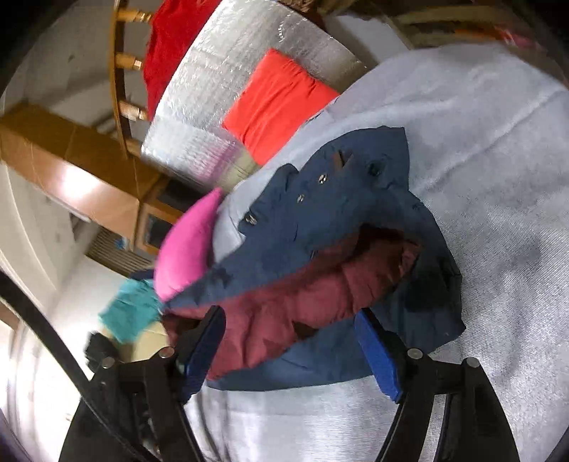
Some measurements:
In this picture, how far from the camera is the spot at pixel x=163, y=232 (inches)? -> The depth is 42.2 in.
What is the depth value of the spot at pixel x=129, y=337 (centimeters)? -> Estimated at 77.9 cm.
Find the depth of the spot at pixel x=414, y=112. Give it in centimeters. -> Somewhere near 22.5 cm.
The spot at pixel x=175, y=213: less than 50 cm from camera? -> No.
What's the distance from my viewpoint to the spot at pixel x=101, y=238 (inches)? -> 135.9 in or so.
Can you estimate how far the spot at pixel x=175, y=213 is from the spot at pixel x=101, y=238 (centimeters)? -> ~422.7 cm
